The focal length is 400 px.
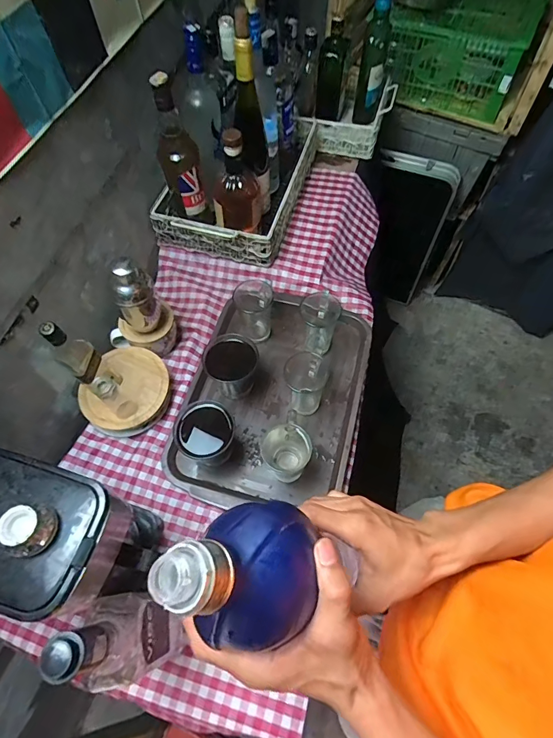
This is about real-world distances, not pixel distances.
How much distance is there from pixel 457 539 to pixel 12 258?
0.598 meters

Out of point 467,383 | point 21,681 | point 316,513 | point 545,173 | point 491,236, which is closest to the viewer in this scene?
point 316,513

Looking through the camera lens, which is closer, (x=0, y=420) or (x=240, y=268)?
(x=0, y=420)

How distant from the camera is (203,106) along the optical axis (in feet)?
2.356

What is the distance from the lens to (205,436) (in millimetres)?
693

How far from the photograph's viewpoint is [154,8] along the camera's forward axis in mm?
666

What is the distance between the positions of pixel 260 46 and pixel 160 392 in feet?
2.162

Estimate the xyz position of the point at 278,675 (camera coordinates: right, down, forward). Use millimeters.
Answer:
(1, 191, 247)

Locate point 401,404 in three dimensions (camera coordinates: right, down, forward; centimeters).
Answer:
(44.4, 12.7, 141.2)

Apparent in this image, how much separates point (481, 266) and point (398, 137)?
592 millimetres

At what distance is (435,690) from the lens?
329 mm

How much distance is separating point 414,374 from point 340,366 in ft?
2.746

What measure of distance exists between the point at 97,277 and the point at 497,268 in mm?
1379

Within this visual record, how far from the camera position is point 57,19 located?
0.504 m

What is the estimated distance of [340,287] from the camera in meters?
0.827

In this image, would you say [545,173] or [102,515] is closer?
[102,515]

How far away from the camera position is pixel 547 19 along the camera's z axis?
113.1 centimetres

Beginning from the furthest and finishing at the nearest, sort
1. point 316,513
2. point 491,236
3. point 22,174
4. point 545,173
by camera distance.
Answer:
point 491,236 > point 545,173 > point 22,174 > point 316,513

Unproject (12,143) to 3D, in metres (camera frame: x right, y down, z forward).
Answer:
(-0.317, -0.270, 0.476)

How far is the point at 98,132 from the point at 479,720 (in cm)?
82.6

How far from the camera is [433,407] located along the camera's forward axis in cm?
141.2

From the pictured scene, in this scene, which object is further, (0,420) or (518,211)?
(518,211)

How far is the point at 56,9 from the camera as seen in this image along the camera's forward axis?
50.0cm
